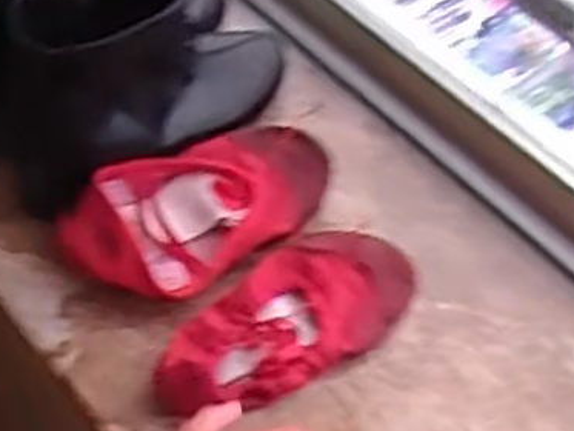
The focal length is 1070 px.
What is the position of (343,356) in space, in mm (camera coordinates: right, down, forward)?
(31, 78, 603)

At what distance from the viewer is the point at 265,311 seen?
1.975 feet

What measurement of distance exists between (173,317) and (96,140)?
0.109 meters

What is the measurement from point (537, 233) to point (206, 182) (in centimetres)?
19.9

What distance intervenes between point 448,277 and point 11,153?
0.867 feet

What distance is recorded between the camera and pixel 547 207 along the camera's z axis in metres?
0.656

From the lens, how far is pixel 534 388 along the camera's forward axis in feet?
1.983

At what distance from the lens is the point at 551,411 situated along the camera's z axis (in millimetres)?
597

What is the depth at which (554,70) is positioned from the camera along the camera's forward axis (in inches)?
26.55

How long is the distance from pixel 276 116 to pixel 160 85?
0.107 m

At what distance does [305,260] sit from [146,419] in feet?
0.416

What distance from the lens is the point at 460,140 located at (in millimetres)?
671

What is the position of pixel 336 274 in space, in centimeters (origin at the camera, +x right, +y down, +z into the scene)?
(2.7, 3.4, 62.1)

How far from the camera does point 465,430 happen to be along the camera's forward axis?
58.7 centimetres

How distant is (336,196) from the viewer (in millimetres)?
684

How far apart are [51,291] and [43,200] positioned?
0.192 ft

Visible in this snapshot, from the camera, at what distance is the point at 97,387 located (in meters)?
0.590

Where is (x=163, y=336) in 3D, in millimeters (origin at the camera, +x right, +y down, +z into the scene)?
(-69, 68, 598)
